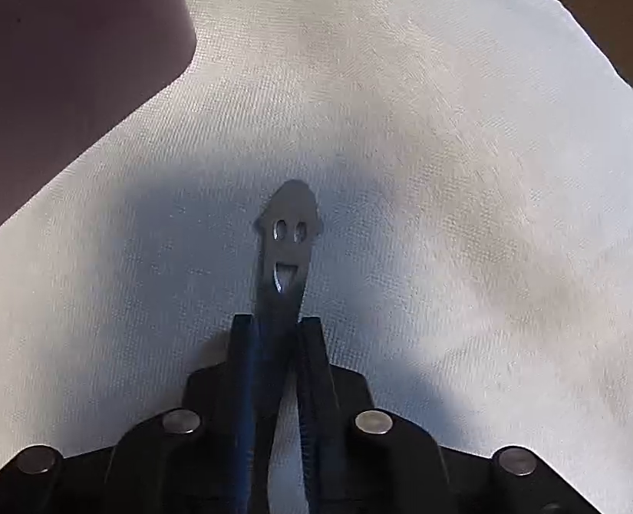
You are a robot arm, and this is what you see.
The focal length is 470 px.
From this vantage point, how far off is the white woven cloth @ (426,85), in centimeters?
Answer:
roughly 13.8 centimeters
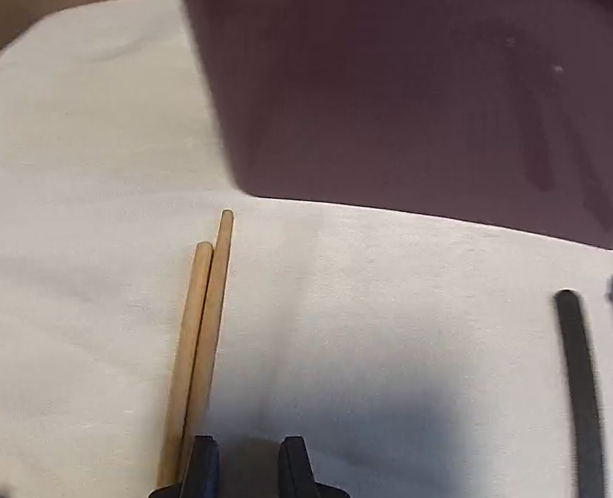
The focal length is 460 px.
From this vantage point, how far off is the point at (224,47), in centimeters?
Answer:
roughly 12.6 centimeters
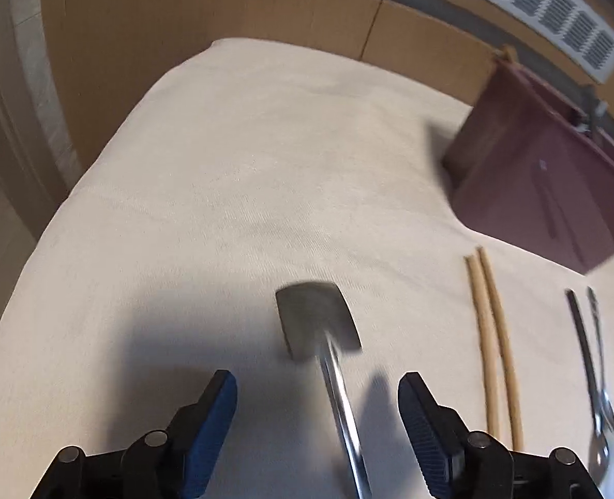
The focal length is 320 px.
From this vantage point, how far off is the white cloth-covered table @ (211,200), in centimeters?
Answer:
roughly 17.1 centimeters
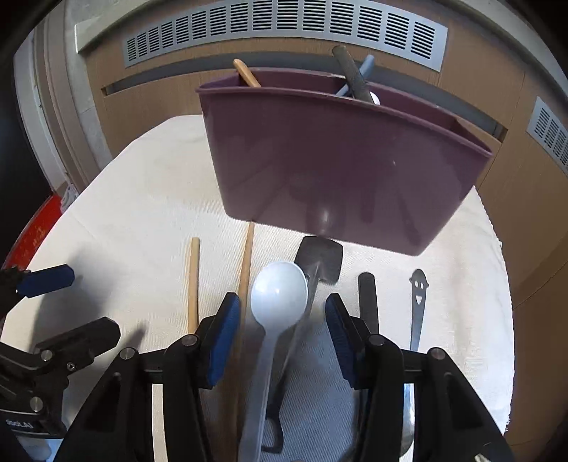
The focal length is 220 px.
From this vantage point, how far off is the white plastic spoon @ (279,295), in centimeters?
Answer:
roughly 12.8 centimeters
